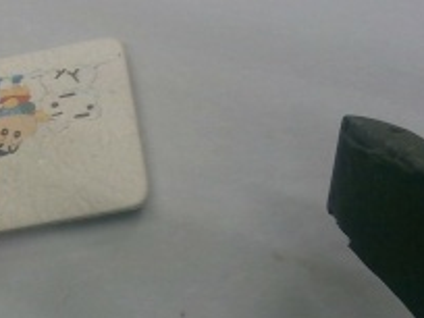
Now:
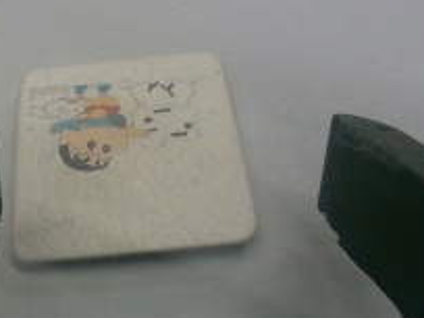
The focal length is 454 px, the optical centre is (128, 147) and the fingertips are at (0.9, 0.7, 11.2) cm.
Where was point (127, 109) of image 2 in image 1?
[37, 96]
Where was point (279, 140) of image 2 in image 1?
[176, 112]
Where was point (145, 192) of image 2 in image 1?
[50, 170]
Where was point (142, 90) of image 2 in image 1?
[50, 78]
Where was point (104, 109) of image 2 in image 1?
[17, 98]
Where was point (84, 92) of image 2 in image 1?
out of view
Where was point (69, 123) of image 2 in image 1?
out of view
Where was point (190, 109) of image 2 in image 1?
[92, 91]
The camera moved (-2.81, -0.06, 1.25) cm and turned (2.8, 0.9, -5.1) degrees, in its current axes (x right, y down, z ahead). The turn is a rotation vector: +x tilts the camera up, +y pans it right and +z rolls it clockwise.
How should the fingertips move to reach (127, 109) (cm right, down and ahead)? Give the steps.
In image 1: (37, 96)
Lens distortion: small
Without the rotation = (37, 96) rotated by (-2.8, -0.9, 5.1) degrees = (34, 110)
Disparity in x = 34 − 127 = -93 px
Pixels from centre = 34 − 128 = -94 px
Depth = (focal length × move right − pixels from centre × move ahead) / disparity = (454 × (-2.81) − (-94) × 1.25) / (-93) = (-1275.74 − (-117.5)) / (-93) = -1158.24 / (-93) = 12.5 cm
Right of the camera = (x − centre x) × depth / focal length = (127 − 128) × 12.5 / 454 = 0.0 cm
Down from the camera = (y − centre y) × depth / focal length = (109 − 147) × 12.5 / 454 = -1.0 cm
Offset = (right, down, depth) − fingertips = (0.0, -1.0, 12.5) − (0.9, 0.7, 11.2) = (-0.9, -1.7, 1.3) cm
If I closed now, would that point be between the fingertips? no
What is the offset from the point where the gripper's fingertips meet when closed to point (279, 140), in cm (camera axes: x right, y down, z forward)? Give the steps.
In image 1: (176, 112)
Lens distortion: small
Without the rotation = (176, 112) rotated by (-2.8, -0.9, 5.1) degrees = (171, 138)
Disparity in x = 171 − 279 = -108 px
Pixels from centre = 171 − 128 = 43 px
Depth = (focal length × move right − pixels from centre × move ahead) / disparity = (454 × (-2.81) − 43 × 1.25) / (-108) = (-1275.74 − 53.75) / (-108) = -1329.49 / (-108) = 12.3 cm
Right of the camera = (x − centre x) × depth / focal length = (279 − 128) × 12.3 / 454 = 4.1 cm
Down from the camera = (y − centre y) × depth / focal length = (140 − 147) × 12.3 / 454 = -0.2 cm
Offset = (right, down, depth) − fingertips = (4.1, -0.2, 12.3) − (0.9, 0.7, 11.2) = (3.2, -0.9, 1.1) cm
If I closed now, would that point be between the fingertips? maybe
